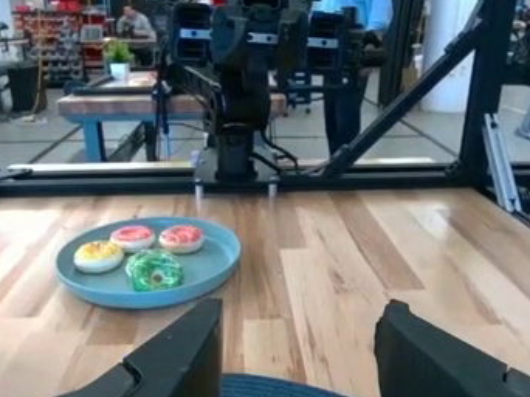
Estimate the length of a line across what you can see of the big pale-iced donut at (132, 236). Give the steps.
True size ~ 4.7 cm
Opposite edges: (110, 238), (154, 238)
Size in the image = 154 - 110 = 44 px
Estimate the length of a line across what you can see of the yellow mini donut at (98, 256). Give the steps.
True size ~ 5.0 cm
Opposite edges: (73, 257), (123, 257)
Size in the image = 123 - 73 = 50 px
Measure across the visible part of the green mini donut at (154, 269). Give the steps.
True size ~ 5.5 cm
Opposite edges: (126, 270), (182, 270)
Size in the image = 182 - 126 = 56 px
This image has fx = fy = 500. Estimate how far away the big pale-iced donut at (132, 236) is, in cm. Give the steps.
Depth = focal length * true size / size in the image = 500 * 4.7 / 44 = 53.4 cm
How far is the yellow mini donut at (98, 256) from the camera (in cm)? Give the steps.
Depth = focal length * true size / size in the image = 500 * 5.0 / 50 = 50.0 cm
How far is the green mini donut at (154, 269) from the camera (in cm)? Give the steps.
Depth = focal length * true size / size in the image = 500 * 5.5 / 56 = 49.1 cm
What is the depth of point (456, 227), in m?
0.640
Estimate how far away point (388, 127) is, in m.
0.767
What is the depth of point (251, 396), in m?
0.346
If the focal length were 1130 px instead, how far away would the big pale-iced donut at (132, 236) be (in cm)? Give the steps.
Depth = focal length * true size / size in the image = 1130 * 4.7 / 44 = 120.7 cm
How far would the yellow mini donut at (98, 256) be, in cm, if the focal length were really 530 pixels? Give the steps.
Depth = focal length * true size / size in the image = 530 * 5.0 / 50 = 53.0 cm
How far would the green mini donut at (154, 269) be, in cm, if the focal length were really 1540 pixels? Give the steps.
Depth = focal length * true size / size in the image = 1540 * 5.5 / 56 = 151.2 cm
